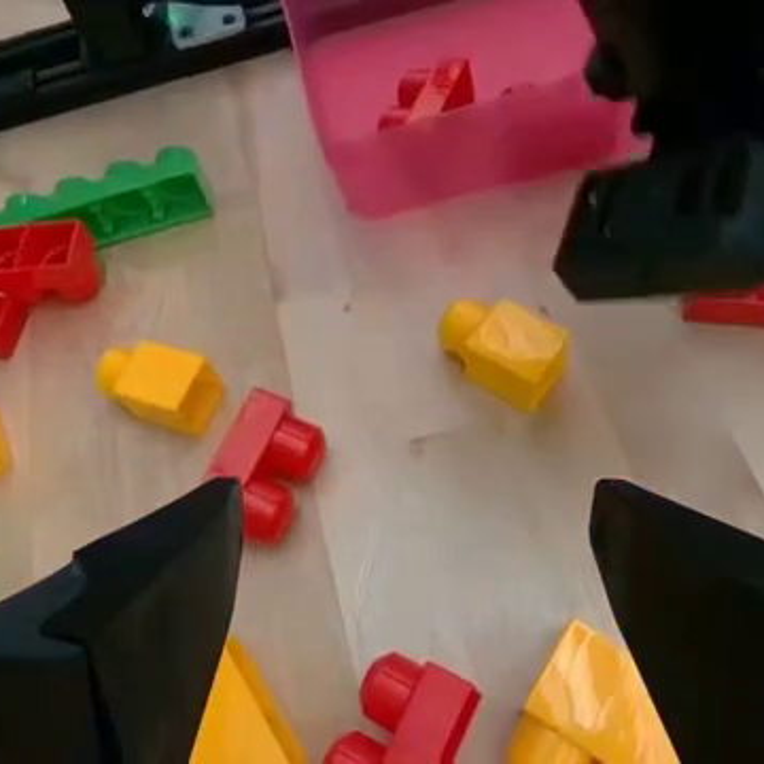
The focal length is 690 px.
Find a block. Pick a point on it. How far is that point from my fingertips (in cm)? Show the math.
Where the fingertips would meet: pixel (428, 502), depth ≈ 10.9 cm
Block: pixel (508, 342), depth ≈ 30.8 cm
Ahead = object depth - fingertip depth = 30.8 - 10.9 = 19.9 cm
Right of the fingertips ≈ 5.5 cm
Down from the fingertips ≈ -3.8 cm
Distance = √(ahead² + right² + down²) = √(19.9² + 5.5² + (-3.8)²) = 21.0 cm
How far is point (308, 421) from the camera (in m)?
0.34
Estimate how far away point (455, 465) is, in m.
0.32
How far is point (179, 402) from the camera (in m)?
0.32
